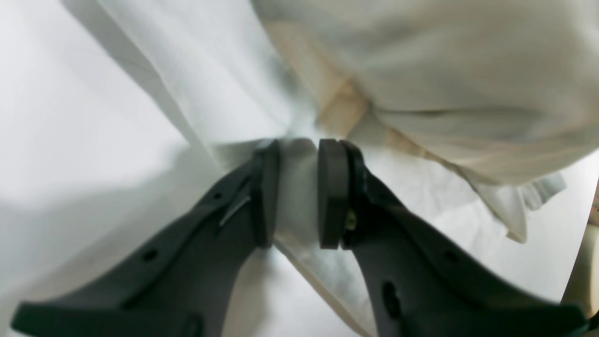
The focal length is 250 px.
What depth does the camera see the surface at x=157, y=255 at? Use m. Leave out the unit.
0.058

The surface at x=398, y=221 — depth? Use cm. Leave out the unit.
7.1

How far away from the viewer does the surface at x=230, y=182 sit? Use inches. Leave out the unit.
3.4

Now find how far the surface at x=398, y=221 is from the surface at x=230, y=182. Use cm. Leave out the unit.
5.4

